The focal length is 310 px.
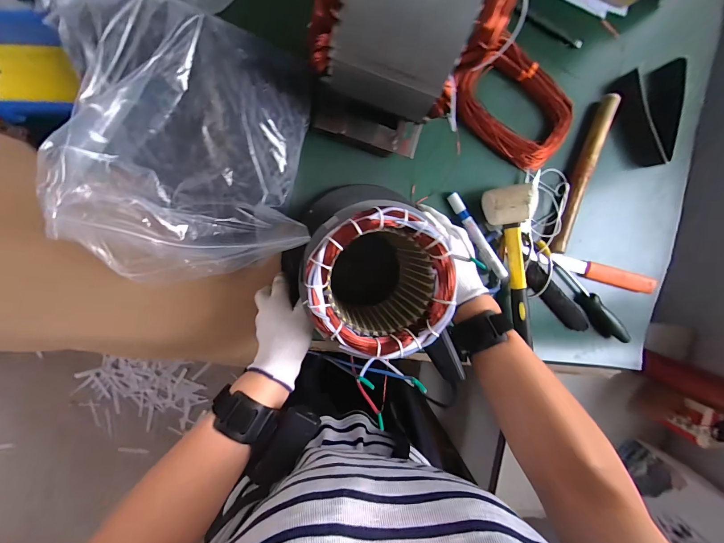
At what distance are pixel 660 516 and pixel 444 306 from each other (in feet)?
2.663

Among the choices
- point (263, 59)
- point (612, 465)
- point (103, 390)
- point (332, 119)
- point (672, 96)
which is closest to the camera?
point (612, 465)

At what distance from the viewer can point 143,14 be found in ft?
0.990

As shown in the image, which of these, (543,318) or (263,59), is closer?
(263,59)

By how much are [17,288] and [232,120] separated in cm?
40.1

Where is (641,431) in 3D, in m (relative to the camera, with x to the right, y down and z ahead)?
(0.732, 0.418, 0.817)

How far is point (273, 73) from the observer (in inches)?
13.71

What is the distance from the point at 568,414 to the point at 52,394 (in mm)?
1654

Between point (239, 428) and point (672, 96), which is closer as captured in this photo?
point (239, 428)

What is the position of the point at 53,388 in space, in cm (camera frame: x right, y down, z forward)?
(-116.0, 44.2, 117.4)

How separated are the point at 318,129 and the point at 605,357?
1.909 feet

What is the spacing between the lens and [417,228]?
27.9 centimetres

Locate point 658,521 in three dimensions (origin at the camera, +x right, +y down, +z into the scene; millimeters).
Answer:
(611, 516, 643)

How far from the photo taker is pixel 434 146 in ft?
1.393

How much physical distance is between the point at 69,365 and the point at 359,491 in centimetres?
145.2

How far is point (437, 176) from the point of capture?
17.41 inches

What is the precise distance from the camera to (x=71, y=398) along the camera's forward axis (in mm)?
1172

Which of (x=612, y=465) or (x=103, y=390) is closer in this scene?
(x=612, y=465)

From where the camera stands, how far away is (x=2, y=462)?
1233 mm

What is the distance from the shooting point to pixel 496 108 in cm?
47.5

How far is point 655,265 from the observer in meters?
0.517

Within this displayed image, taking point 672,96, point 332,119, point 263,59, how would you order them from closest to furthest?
1. point 263,59
2. point 332,119
3. point 672,96

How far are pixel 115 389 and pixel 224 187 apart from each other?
4.255ft
